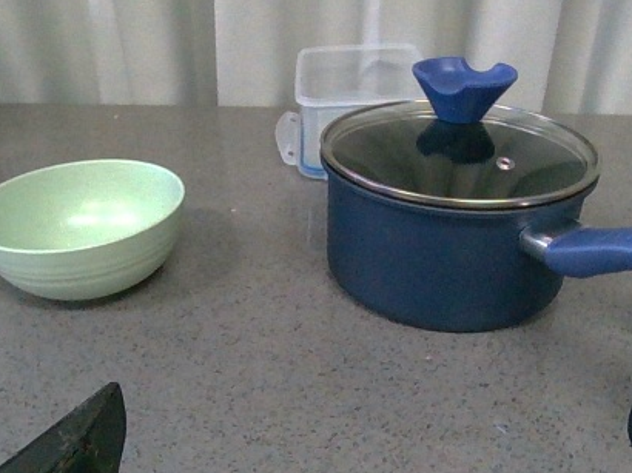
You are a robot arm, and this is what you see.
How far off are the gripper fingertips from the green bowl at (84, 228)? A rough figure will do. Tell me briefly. The green bowl at (84, 228) is located 15 inches from the end effector's fingertips.
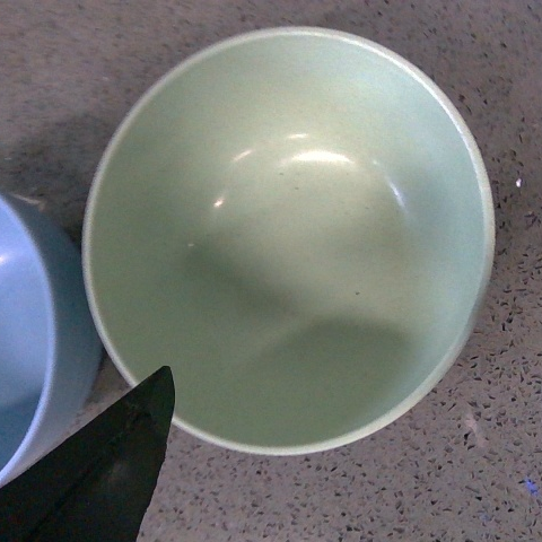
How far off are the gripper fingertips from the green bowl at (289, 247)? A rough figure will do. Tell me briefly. The green bowl at (289, 247) is located 4 inches from the end effector's fingertips.
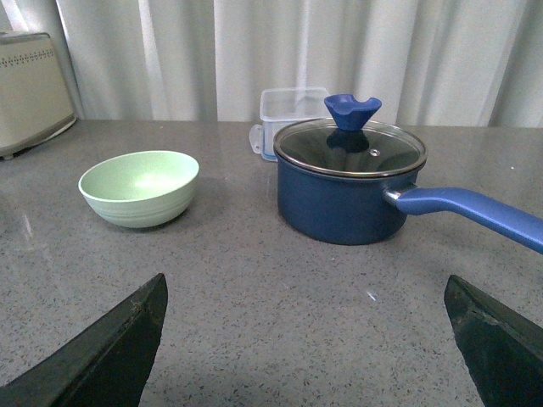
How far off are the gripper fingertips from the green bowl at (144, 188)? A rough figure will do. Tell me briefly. The green bowl at (144, 188) is located 15 inches from the end effector's fingertips.
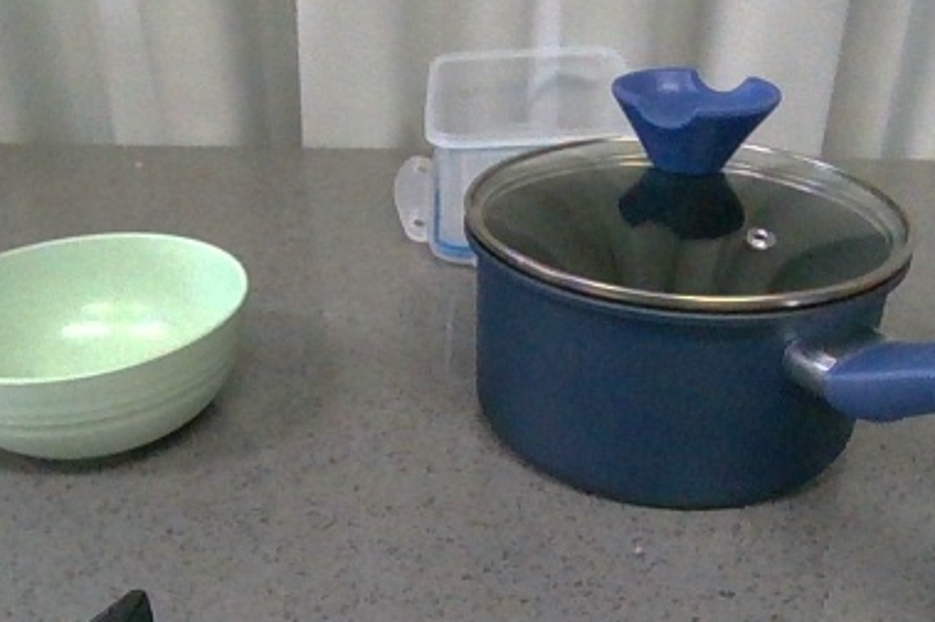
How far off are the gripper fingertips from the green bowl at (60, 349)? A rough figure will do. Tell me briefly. The green bowl at (60, 349) is located 15 inches from the end effector's fingertips.
